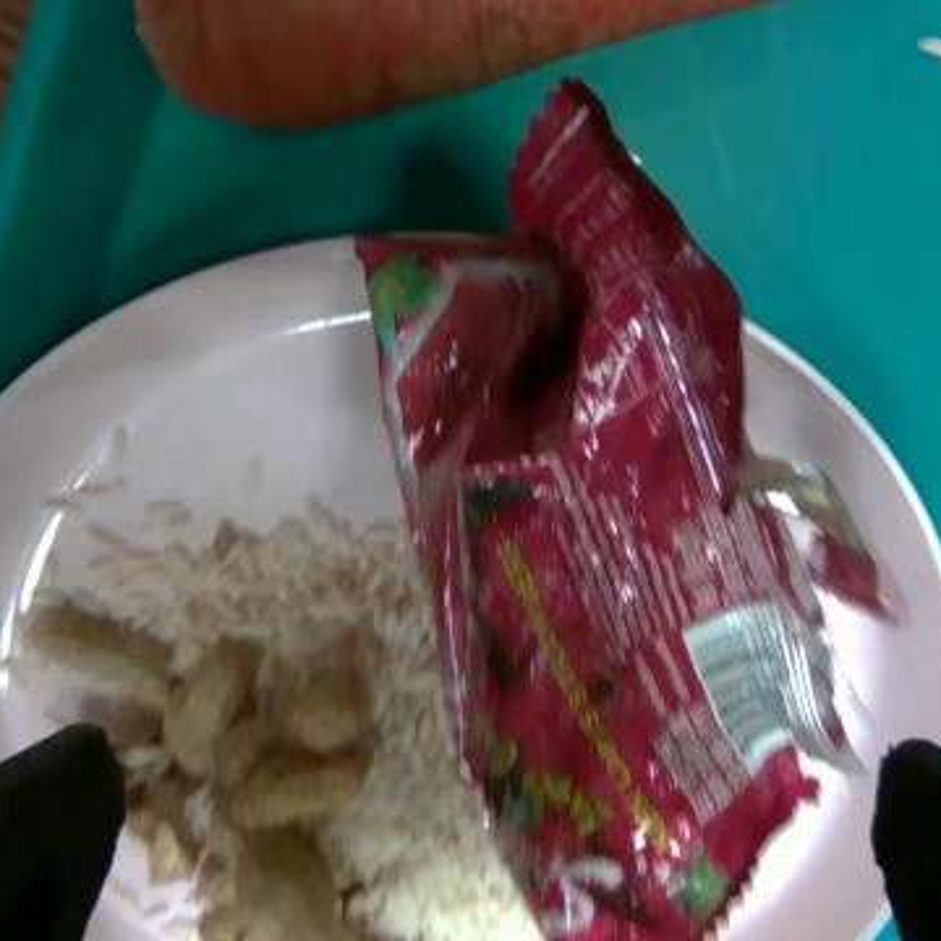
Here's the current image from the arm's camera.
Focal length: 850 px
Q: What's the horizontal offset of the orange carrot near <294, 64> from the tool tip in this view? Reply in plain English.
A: In the left-right direction, the orange carrot near <294, 64> is displaced from the claw by 2.4 cm left.
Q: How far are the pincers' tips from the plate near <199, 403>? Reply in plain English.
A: The gap between the jaw tips and the plate near <199, 403> is about 7.9 cm.
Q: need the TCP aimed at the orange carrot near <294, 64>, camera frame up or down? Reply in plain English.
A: In my own camera frame, to point at the orange carrot near <294, 64> I have to go up.
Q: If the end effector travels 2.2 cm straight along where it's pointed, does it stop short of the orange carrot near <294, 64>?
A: yes
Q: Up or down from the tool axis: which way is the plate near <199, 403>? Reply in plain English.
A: For pointing at the plate near <199, 403>, the required vertical shift in the end effector's frame is up.
